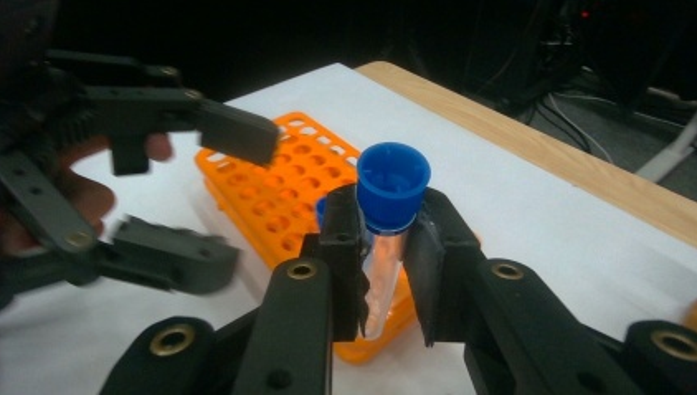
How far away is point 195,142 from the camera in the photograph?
43.4 cm

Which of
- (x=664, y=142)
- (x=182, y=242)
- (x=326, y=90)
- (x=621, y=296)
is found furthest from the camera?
(x=664, y=142)

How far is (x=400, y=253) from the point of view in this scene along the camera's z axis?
0.089 m

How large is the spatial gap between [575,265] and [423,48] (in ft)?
4.664

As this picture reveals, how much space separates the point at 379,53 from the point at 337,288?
64.22 inches

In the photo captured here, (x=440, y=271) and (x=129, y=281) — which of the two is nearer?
(x=440, y=271)

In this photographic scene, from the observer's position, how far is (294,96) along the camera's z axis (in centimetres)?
51.5

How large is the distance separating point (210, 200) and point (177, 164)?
0.081 m

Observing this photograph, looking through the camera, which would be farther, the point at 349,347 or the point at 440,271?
the point at 349,347

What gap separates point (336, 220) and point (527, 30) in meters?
1.521

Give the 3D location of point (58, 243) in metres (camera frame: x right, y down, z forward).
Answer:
(-0.087, 0.014, 0.107)

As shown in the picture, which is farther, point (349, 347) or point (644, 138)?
point (644, 138)

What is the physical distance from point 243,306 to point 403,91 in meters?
0.413

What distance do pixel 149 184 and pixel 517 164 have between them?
1.304 feet

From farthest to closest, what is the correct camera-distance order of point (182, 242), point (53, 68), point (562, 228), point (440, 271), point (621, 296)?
point (562, 228) → point (621, 296) → point (53, 68) → point (182, 242) → point (440, 271)

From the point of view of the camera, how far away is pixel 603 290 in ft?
0.908

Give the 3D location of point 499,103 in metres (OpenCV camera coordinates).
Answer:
(0.658, -0.410, 1.557)

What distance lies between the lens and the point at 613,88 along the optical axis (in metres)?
1.498

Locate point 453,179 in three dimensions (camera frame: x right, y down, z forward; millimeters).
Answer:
(110, -19, 377)

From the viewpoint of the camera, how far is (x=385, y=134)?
1.438 ft

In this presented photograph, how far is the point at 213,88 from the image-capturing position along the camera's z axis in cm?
109.0

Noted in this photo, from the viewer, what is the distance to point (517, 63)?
1.419 m

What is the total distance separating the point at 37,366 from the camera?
0.245 m
